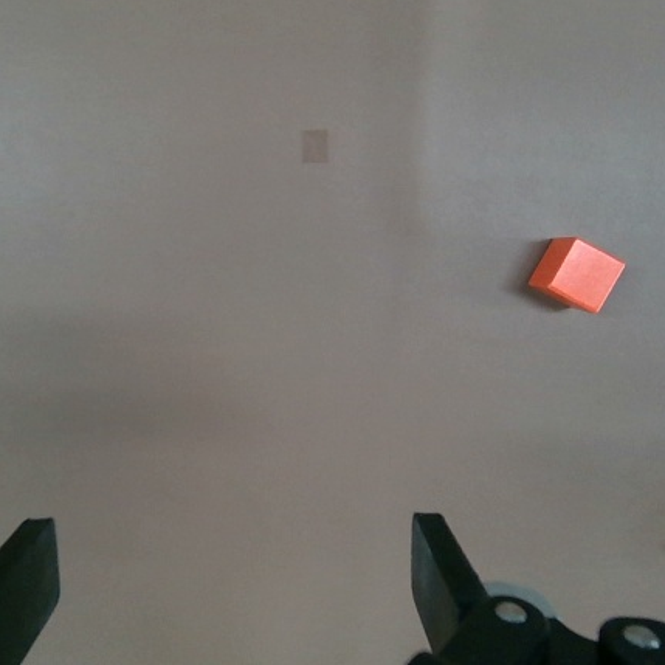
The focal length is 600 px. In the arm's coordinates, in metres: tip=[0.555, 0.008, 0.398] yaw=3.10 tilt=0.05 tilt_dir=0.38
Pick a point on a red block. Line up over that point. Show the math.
Red block: pixel (575, 273)
Going straight down, the gripper lands at: (286, 318)
Offset right in the picture ≈ 0.247 m
Offset up in the picture ≈ 0.042 m
Picture right, in the arm's axes = (cos(yaw), sin(yaw)) = (cos(3.10), sin(3.10)) = (-0.999, 0.042)
Picture up, in the arm's axes = (-sin(yaw), cos(yaw)) = (-0.042, -0.999)
Move = offset right × picture right + offset up × picture up = 0.247 × (-0.999, 0.042) + 0.042 × (-0.042, -0.999) = (-0.249, -0.032) m
New position = tip + move = (0.555, 0.008) + (-0.249, -0.032) = (0.306, -0.024) m
Length of the move = √((-0.249)² + (-0.032)²) = 0.251 m
Lined up before moving (within 0.02 m)? 0.251 ≥ 0.02, so no
